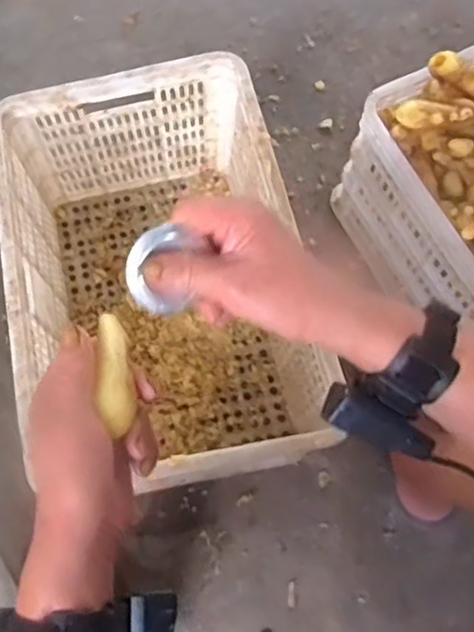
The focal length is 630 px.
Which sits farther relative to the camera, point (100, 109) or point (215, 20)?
point (215, 20)

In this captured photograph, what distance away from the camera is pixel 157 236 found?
0.433 meters

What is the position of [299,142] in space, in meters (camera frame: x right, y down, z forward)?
(0.106, -0.311, 1.111)

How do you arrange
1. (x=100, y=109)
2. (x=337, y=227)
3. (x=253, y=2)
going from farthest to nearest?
(x=253, y=2) → (x=337, y=227) → (x=100, y=109)

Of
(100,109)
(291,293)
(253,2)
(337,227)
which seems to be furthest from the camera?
(253,2)

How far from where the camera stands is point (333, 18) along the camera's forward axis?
1.193m

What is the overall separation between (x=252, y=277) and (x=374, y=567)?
0.647 m

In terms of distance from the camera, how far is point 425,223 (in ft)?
2.756

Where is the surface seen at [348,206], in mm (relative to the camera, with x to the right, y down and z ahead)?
(174, -183, 1040)

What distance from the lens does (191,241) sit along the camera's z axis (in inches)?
17.13

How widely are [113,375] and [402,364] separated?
0.187 meters

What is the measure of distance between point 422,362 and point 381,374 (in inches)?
1.10

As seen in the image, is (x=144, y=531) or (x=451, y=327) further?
(x=144, y=531)

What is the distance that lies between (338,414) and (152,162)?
0.675 m

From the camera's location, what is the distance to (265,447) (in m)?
0.682

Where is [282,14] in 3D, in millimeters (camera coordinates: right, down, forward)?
(85, -592, 1194)

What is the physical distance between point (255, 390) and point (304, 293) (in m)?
0.559

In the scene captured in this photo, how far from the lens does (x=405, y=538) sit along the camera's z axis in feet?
3.065

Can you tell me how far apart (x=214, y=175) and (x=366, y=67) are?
0.345 metres

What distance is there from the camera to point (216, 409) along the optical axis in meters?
0.960

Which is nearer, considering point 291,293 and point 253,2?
point 291,293

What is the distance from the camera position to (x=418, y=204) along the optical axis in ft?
2.704

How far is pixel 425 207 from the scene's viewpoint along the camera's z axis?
2.682ft
